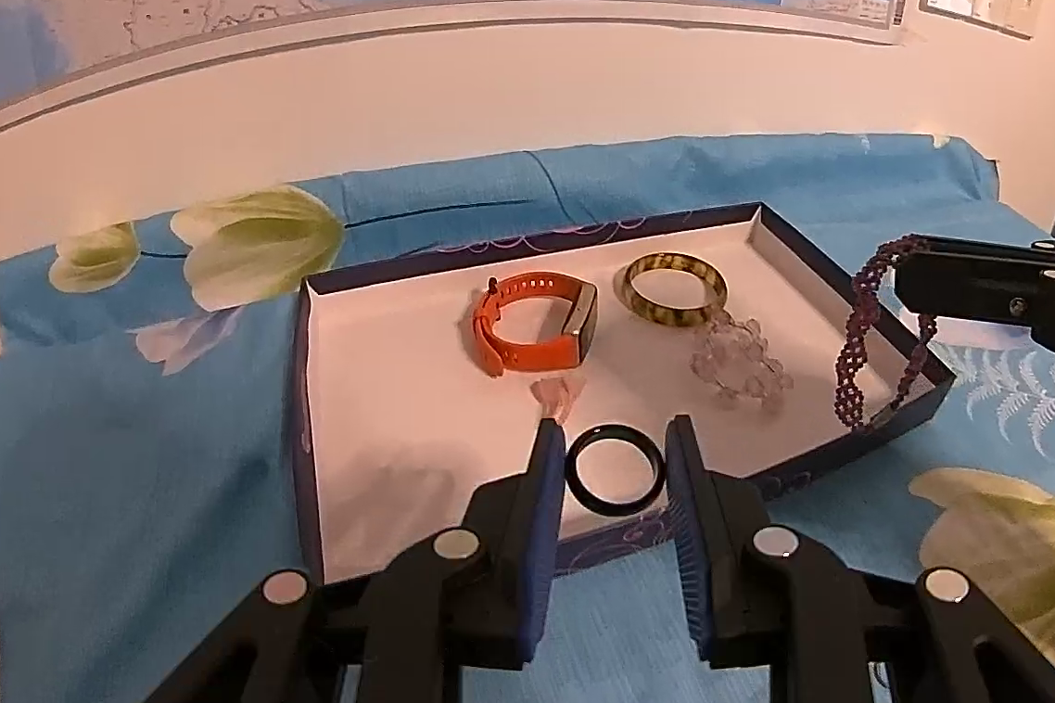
How wide does the orange watch measure?
(A) 1.3 in
(B) 2.4 in
B
From this vantage point, how far off is the blue flowered cloth?
(A) 29.1 in
(B) 18.9 in
(C) 7.9 in
(D) 12.2 in
C
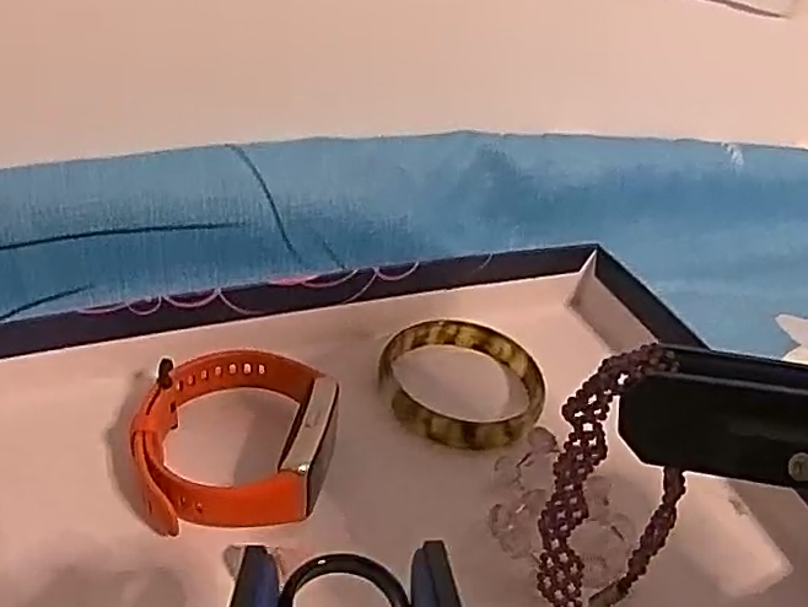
From this vantage point, how far off is the orange watch?
(A) 5.9 in
(B) 11.7 in
(C) 4.2 in
(D) 8.3 in
D
